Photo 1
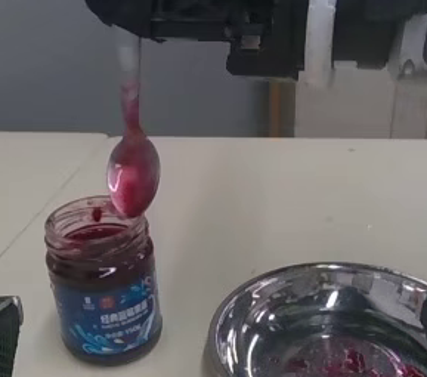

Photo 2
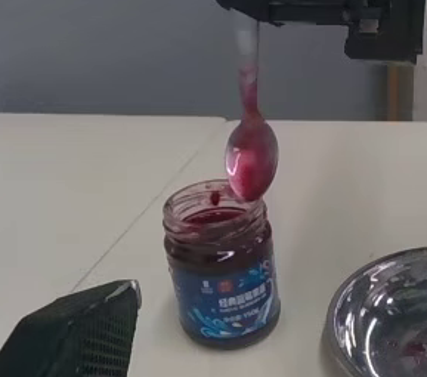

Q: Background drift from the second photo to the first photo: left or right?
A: left
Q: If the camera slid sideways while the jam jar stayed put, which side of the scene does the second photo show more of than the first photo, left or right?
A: left
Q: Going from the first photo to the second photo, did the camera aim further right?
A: no
